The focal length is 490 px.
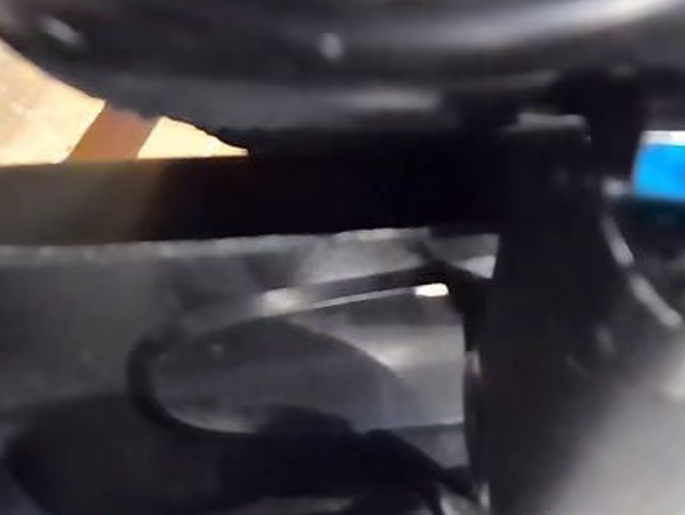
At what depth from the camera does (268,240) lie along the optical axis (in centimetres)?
7.8

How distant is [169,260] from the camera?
0.08m

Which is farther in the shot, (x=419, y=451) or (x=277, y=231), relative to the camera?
(x=419, y=451)

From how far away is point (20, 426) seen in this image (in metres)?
0.10

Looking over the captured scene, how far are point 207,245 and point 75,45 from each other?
32 mm

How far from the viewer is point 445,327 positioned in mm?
95

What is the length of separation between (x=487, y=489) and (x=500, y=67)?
0.222 ft

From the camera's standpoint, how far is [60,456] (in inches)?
4.32

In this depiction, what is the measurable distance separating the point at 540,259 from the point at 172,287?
5.9cm

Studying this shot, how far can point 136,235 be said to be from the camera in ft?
0.26

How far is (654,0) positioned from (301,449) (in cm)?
10.3

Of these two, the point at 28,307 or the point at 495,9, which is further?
the point at 28,307

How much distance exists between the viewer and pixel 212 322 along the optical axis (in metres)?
0.09

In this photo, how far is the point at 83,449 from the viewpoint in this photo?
4.31 inches

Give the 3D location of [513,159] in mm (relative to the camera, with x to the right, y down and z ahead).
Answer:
(22, -12, 60)

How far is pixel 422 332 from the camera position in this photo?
9.6cm

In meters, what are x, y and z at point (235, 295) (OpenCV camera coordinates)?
(-0.018, 0.007, 0.088)

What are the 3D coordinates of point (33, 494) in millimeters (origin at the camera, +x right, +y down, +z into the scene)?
(-65, 50, 113)

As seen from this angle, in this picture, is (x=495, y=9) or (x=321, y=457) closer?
(x=495, y=9)

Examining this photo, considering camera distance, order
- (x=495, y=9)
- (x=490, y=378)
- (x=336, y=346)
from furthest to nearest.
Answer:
(x=336, y=346) → (x=490, y=378) → (x=495, y=9)

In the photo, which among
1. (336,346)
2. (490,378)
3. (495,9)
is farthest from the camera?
(336,346)

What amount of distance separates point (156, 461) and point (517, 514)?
3.03 inches

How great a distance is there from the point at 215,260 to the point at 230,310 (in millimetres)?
12
